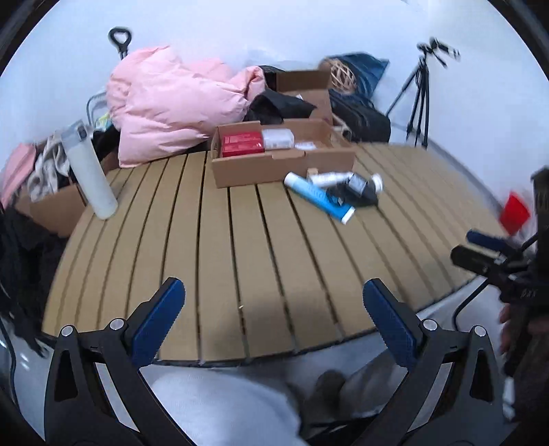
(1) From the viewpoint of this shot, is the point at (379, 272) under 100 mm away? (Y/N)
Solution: N
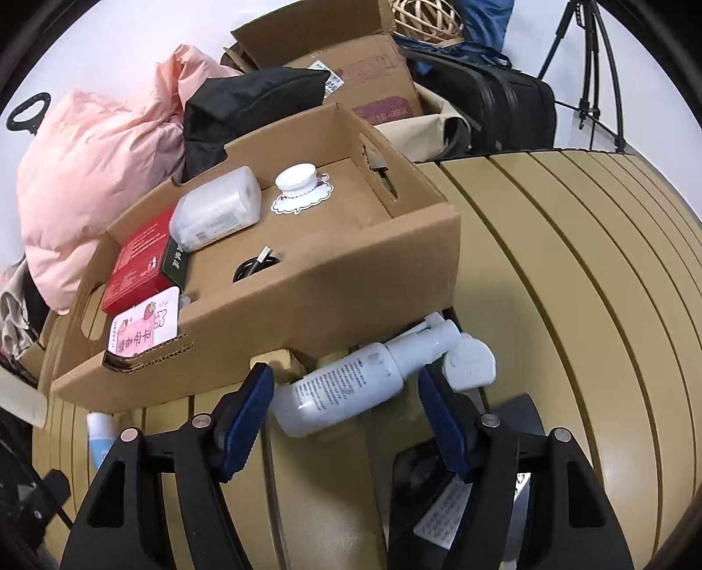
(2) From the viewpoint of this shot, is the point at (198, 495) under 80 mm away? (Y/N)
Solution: Y
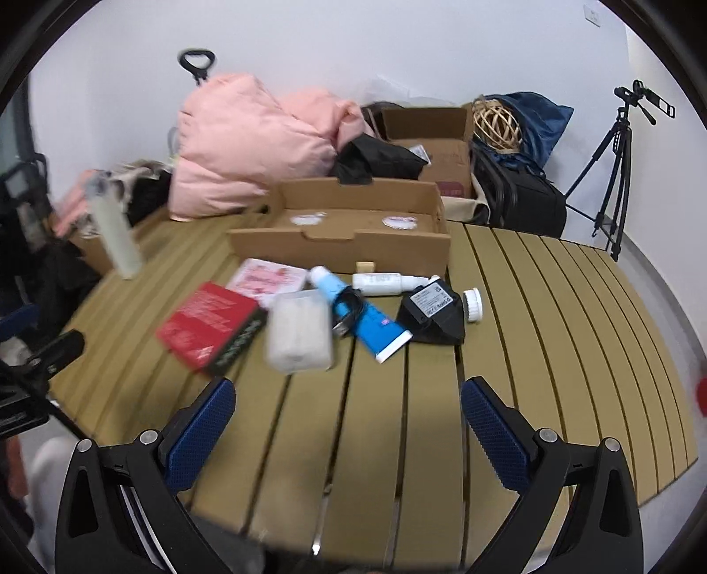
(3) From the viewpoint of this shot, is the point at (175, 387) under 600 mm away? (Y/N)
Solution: Y
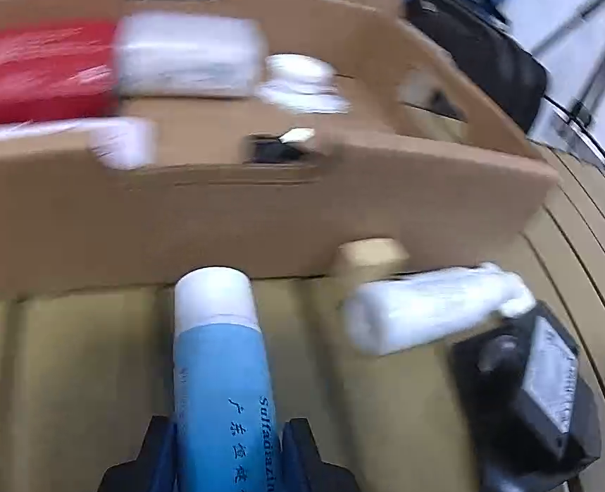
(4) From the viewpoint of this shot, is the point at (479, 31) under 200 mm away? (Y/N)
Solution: N
